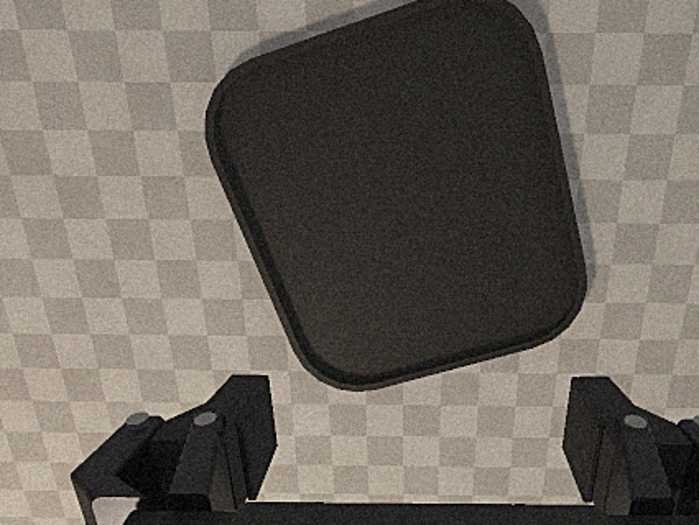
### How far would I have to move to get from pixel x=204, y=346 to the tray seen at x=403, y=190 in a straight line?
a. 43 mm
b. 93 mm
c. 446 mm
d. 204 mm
d

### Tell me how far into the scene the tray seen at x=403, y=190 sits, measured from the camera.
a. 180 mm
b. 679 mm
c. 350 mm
c

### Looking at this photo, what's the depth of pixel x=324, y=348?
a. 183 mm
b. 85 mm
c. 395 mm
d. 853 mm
c

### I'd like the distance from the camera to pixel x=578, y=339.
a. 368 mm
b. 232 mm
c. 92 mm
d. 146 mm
a

